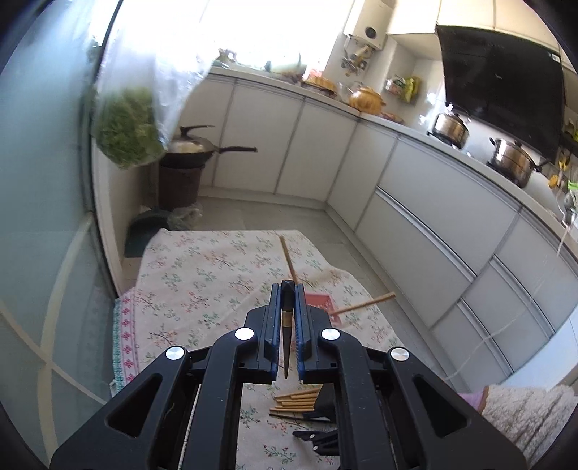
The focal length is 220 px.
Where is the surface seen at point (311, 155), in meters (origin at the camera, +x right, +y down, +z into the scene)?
(0.144, -0.508, 1.341)

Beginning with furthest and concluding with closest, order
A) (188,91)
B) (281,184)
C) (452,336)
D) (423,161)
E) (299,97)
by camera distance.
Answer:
(281,184), (299,97), (423,161), (452,336), (188,91)

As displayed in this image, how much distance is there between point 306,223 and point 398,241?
60.7 cm

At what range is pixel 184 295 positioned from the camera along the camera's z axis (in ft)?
1.387

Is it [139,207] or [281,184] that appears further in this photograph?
[281,184]

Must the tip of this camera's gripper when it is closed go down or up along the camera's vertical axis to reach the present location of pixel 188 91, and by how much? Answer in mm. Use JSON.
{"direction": "up", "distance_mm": 232}

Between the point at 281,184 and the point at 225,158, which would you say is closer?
the point at 225,158

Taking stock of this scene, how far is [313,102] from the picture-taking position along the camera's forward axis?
1.125 meters

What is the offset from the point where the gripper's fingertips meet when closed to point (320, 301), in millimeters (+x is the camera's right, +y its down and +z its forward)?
(62, 93, 288)

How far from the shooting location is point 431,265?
32.16 inches

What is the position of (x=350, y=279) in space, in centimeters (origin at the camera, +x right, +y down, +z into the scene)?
(18.3, 12.9, 63.9)

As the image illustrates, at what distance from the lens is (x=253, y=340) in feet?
0.245

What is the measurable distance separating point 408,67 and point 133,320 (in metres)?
2.266

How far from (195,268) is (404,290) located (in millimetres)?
921

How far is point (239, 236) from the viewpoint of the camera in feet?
2.080

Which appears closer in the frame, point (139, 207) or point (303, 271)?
point (303, 271)

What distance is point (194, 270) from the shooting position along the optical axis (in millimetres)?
482

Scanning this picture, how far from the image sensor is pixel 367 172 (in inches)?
47.86

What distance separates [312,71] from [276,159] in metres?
0.947

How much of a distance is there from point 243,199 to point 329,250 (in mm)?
624

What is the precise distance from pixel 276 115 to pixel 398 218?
0.856 metres

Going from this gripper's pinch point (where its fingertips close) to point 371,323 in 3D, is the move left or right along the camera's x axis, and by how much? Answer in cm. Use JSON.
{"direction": "right", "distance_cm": 20.9}

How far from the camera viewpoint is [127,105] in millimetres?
168

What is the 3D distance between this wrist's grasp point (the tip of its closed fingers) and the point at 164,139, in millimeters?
218

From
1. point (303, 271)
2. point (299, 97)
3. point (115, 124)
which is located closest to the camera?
point (115, 124)

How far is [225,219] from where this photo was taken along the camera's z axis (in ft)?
3.891

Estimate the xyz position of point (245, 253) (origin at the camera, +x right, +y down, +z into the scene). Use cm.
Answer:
(-11.4, 4.5, 58.7)
